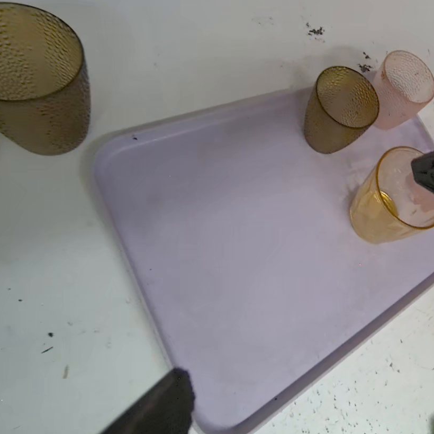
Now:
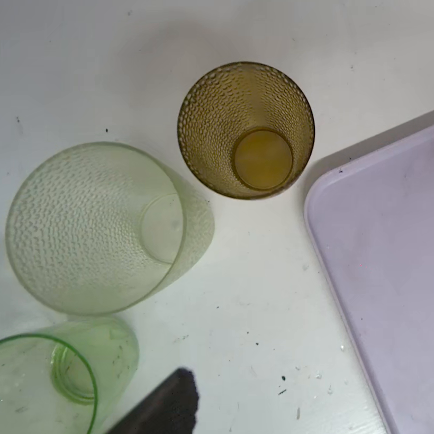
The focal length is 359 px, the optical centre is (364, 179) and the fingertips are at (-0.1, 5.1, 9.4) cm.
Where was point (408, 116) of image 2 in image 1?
[207, 104]
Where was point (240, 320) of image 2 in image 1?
[0, 276]
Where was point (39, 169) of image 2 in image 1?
out of view
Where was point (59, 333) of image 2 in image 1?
out of view
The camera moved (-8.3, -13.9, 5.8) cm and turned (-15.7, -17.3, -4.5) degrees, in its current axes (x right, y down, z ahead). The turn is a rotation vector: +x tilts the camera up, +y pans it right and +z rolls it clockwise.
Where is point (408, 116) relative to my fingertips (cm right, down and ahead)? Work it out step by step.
Match in image 1: (207, 104)
Lens distortion: small
With the camera's turn undone = (207, 104) rotated by (15.7, 17.3, 4.5) degrees = (326, -6)
Parallax in y = -6 - 116 = -122 px
Pixels from centre = -6 - 179 = -185 px
Depth = (focal length * move down - pixels from centre * move ahead) / parallax = (359 * (-13.9) - (-185) * 5.8) / (-122) = (-4990.1 - (-1073)) / (-122) = -3917.1 / (-122) = 32.1 cm
Right of the camera ~ 3.9 cm
Down from the camera ~ -5.3 cm
From the fingertips = (right, down, depth) - fingertips = (3.9, -5.3, 32.1) - (-0.1, 5.1, 9.4) = (4.0, -10.4, 22.7) cm
Between the fingers? no
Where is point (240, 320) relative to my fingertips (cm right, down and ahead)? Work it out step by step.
Match in image 1: (0, 276)
Lens distortion: small
With the camera's turn undone = (0, 276) rotated by (15.7, 17.3, 4.5) degrees = (176, 147)
Parallax in y = 147 - 320 = -173 px
Pixels from centre = 147 - 179 = -32 px
Depth = (focal length * move down - pixels from centre * move ahead) / parallax = (359 * (-13.9) - (-32) * 5.8) / (-173) = (-4990.1 - (-185.6)) / (-173) = -4804.5 / (-173) = 27.8 cm
Right of the camera ~ -9.6 cm
Down from the camera ~ 10.2 cm
From the fingertips = (right, down, depth) - fingertips = (-9.6, 10.2, 27.8) - (-0.1, 5.1, 9.4) = (-9.5, 5.1, 18.4) cm
Between the fingers? no
